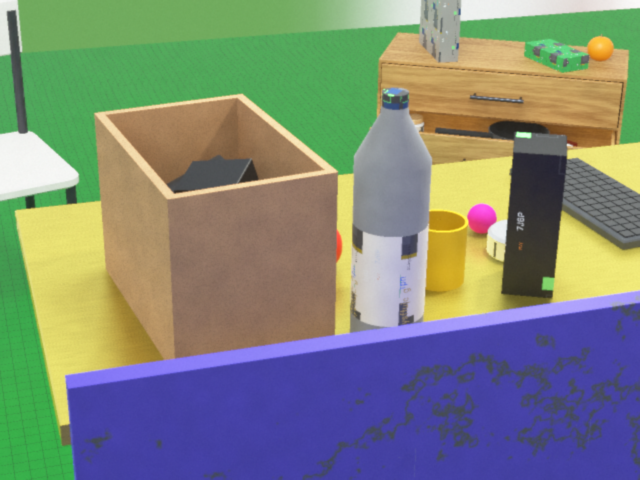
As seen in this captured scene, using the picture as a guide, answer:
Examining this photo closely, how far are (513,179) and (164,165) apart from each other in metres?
0.453

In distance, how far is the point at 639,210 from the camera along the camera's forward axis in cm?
177.0

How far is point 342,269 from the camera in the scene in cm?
161.8

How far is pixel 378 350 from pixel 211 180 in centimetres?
47.5

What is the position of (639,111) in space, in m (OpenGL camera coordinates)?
(1.365, 0.549, -5.130)

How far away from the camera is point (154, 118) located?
1.544 metres

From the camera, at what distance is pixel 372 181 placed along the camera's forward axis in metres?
1.325

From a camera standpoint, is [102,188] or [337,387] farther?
[102,188]

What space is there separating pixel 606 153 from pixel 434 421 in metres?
1.114

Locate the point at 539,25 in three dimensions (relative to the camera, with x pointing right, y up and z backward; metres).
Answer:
(1.168, 1.141, -6.385)

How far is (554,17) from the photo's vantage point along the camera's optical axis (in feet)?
21.454

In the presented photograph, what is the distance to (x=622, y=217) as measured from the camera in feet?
5.732

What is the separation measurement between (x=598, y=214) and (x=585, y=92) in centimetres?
157.7

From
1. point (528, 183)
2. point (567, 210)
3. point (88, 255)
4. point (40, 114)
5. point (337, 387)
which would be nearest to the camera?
point (337, 387)

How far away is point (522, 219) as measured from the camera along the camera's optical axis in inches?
59.42

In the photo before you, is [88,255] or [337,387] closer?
[337,387]

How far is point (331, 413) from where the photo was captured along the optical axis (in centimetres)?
98.8
